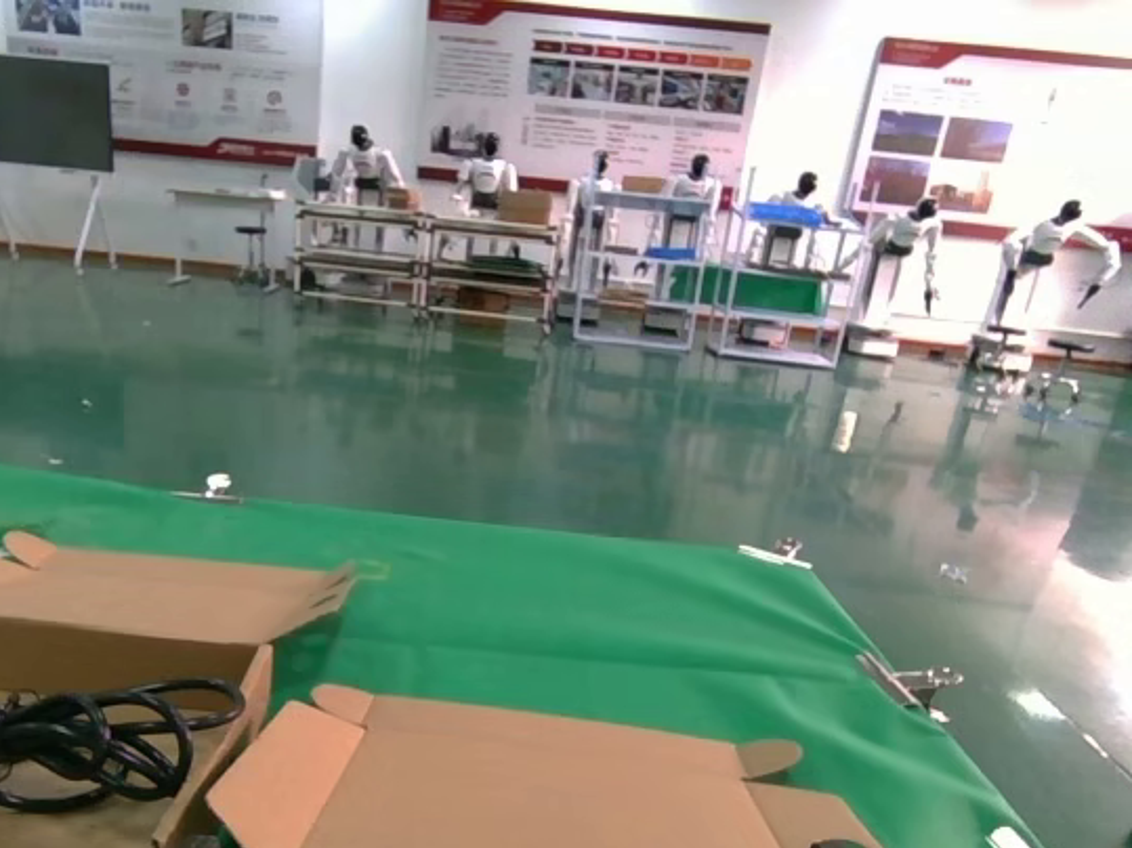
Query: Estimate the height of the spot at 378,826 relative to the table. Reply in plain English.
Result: The spot at 378,826 is 1.3 inches above the table.
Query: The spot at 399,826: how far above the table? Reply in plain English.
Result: Measured up from the table, the spot at 399,826 is at 1.3 inches.
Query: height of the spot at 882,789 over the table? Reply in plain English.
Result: Measured up from the table, the spot at 882,789 is at 0.0 inches.
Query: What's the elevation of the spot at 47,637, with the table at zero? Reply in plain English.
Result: Measured up from the table, the spot at 47,637 is at 1.7 inches.
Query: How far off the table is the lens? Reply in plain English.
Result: The lens's height over the table is 12.2 inches.
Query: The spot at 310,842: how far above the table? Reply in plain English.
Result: Relative to the table, the height of the spot at 310,842 is 1.5 inches.
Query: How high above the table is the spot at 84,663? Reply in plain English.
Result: Measured up from the table, the spot at 84,663 is at 1.1 inches.
